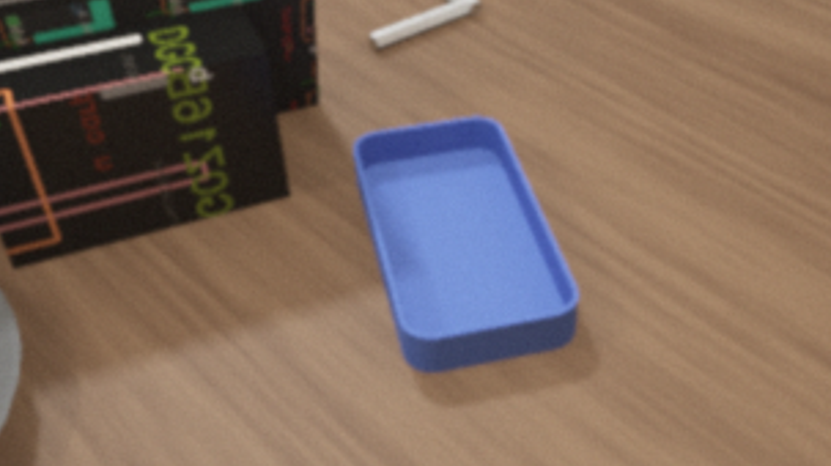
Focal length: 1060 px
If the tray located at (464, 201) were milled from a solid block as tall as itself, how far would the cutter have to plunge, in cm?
1.5

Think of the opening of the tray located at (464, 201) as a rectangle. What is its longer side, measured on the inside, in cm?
11.8

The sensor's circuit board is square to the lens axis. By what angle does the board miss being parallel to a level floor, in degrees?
50

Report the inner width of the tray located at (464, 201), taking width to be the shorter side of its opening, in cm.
5.8

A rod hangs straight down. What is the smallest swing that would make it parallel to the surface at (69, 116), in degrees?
0

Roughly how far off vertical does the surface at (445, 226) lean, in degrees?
90

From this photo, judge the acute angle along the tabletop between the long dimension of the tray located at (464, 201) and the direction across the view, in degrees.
79

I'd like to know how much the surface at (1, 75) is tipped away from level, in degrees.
0

